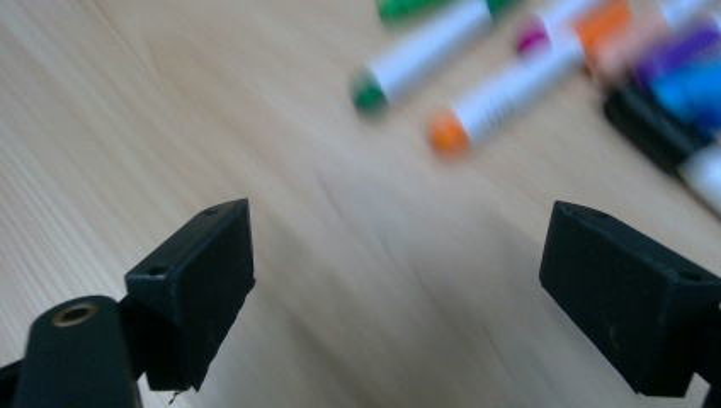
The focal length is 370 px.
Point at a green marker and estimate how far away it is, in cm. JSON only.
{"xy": [397, 72], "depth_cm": 18.5}
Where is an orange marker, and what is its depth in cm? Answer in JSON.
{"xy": [502, 97], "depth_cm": 17.5}
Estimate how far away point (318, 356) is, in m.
0.13
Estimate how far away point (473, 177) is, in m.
0.16
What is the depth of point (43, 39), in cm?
21.4
